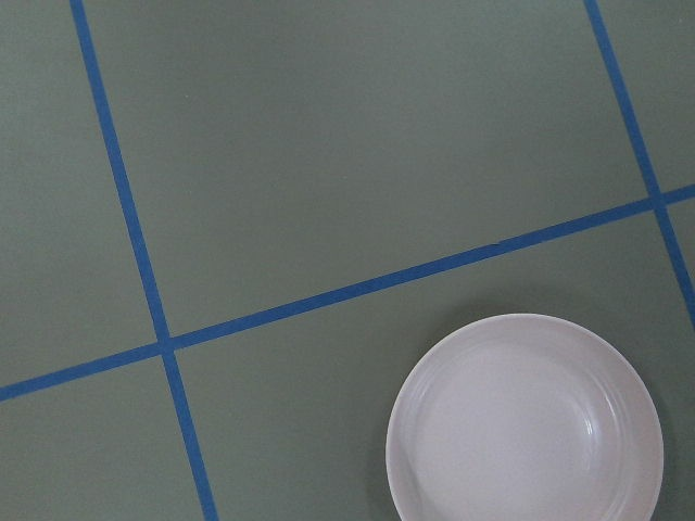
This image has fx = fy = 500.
camera depth of point 561,393: 0.388 metres.
point 426,290 range from camera: 0.399 metres.
point 287,264 z distance from camera: 0.400 metres.
